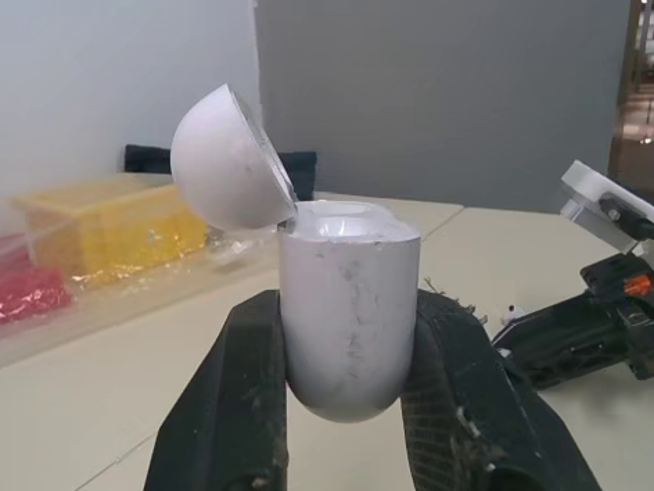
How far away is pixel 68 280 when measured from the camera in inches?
17.46

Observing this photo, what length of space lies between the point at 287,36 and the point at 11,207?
55.5 centimetres

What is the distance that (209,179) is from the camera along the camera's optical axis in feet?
0.254

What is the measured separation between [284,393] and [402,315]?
20mm

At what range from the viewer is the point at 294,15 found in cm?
90.5

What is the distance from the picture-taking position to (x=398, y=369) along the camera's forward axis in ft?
0.259

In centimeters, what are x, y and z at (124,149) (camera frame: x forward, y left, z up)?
(74.9, 28.5, 13.5)

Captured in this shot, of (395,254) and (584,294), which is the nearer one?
(395,254)

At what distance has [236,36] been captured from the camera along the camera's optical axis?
0.895 m

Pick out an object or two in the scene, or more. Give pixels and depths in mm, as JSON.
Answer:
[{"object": "lid", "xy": [232, 157], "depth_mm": 76}]

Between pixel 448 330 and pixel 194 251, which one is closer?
pixel 448 330

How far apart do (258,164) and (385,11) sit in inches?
34.59

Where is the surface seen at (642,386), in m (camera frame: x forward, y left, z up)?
(0.300, -0.171, -0.077)

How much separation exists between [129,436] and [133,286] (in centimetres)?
20.2

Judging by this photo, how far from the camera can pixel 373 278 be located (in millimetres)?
74

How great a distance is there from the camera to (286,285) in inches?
3.15

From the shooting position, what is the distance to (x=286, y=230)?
3.12 inches

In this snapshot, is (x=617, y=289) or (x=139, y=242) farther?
(x=139, y=242)
